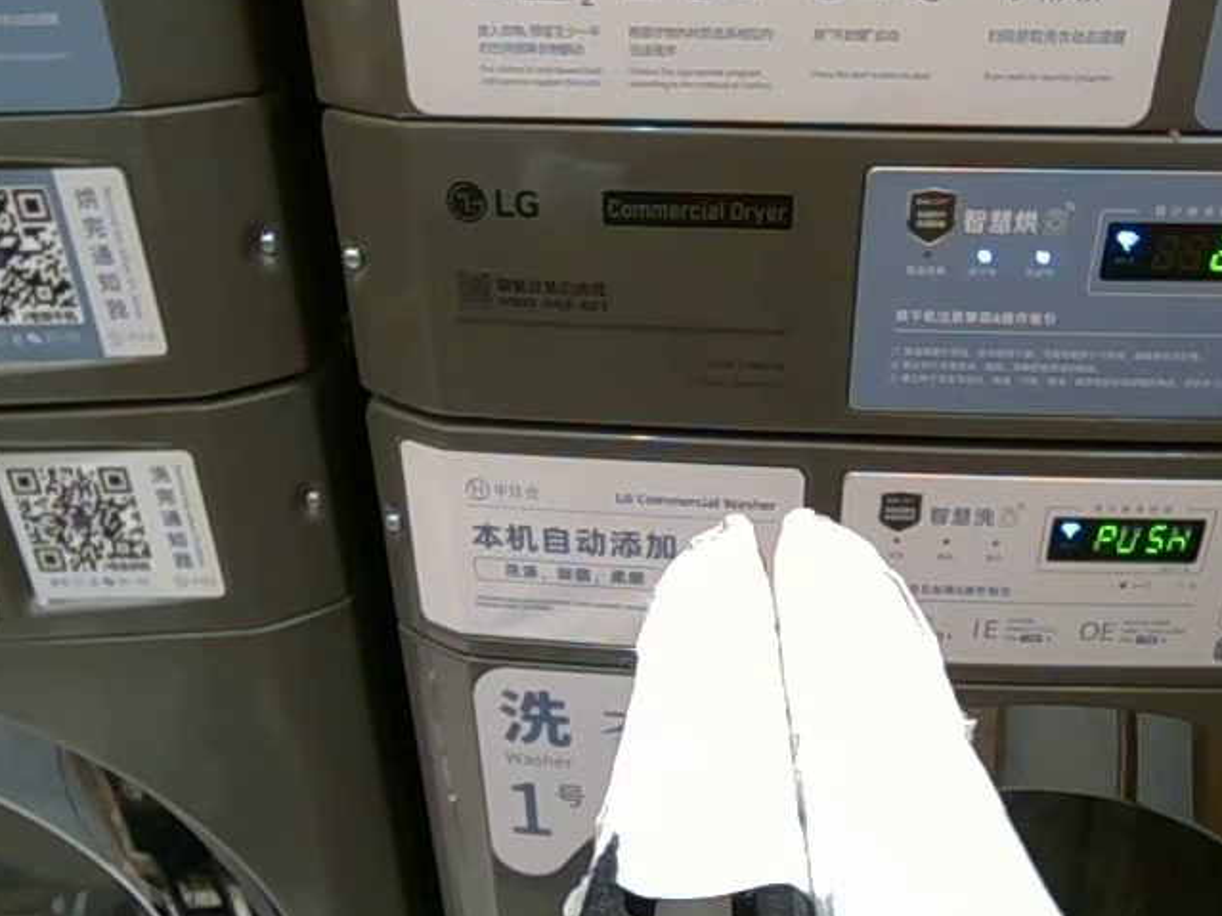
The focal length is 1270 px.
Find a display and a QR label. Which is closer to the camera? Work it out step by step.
Display: at (1150, 251), depth ≈ 50.2 cm
QR label: at (104, 509), depth ≈ 62.3 cm
Compare the depths: 50.2 < 62.3
Closer: display
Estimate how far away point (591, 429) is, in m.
0.569
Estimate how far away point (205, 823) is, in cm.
74.7
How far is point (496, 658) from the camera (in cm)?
65.0
